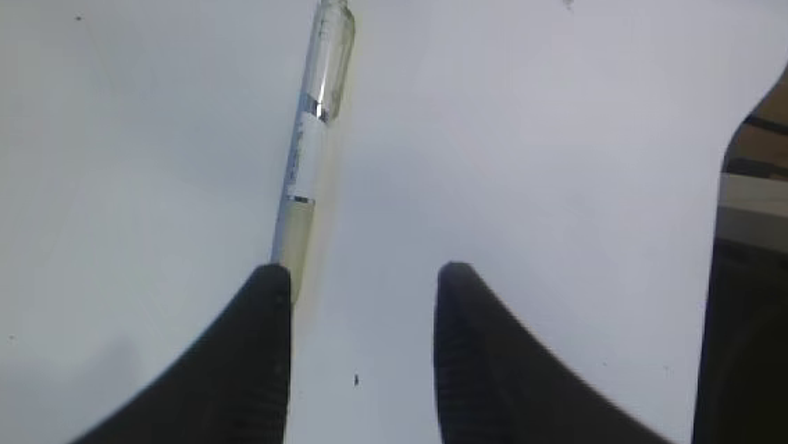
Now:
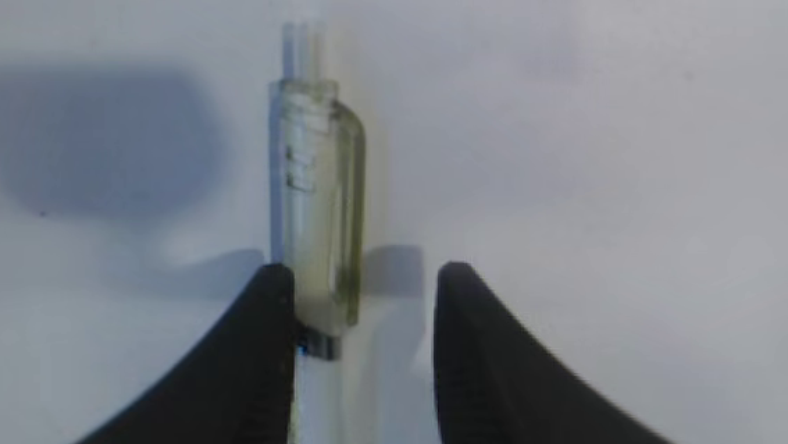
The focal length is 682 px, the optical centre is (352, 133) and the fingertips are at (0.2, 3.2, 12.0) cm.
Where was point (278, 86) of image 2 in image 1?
out of view
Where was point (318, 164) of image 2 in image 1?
[334, 29]
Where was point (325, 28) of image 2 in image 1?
out of view
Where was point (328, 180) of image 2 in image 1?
[337, 38]
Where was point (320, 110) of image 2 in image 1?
[339, 7]
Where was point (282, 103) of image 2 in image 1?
[324, 3]
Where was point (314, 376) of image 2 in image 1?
[314, 124]
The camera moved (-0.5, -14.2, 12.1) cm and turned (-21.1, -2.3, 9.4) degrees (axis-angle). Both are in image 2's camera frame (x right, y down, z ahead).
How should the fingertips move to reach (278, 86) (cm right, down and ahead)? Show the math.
Same point in image 1: out of view, so can't triangulate
Estimated depth ≈ 12.3 cm
Right of the camera = (x − centre x) × depth / focal length = (278 − 352) × 12.3 / 682 = -1.3 cm
Down from the camera = (y − centre y) × depth / focal length = (86 − 133) × 12.3 / 682 = -0.8 cm
Offset = (right, down, depth) − fingertips = (-1.3, -0.8, 12.3) − (0.2, 3.2, 12.0) = (-1.5, -4.0, 0.3) cm
Between the fingers? no
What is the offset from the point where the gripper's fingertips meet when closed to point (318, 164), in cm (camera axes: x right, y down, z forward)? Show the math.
Same point in image 1: (334, 29)
Lens distortion: small
With the camera's turn undone = (334, 29) rotated by (21.1, 2.3, -9.4) degrees = (319, -253)
Disparity in y = -253 − 164 = -417 px
Pixels from centre = -253 − 133 = -386 px
Depth = (focal length × move down − pixels from centre × move ahead) / disparity = (682 × (-14.2) − (-386) × 12.1) / (-417) = (-9684.4 − (-4670.6)) / (-417) = -5013.8 / (-417) = 12.0 cm
Right of the camera = (x − centre x) × depth / focal length = (318 − 352) × 12.0 / 682 = -0.6 cm
Down from the camera = (y − centre y) × depth / focal length = (164 − 133) × 12.0 / 682 = 0.5 cm
Offset = (right, down, depth) − fingertips = (-0.6, 0.5, 12.0) − (0.2, 3.2, 12.0) = (-0.8, -2.7, 0.0) cm
Between the fingers? no
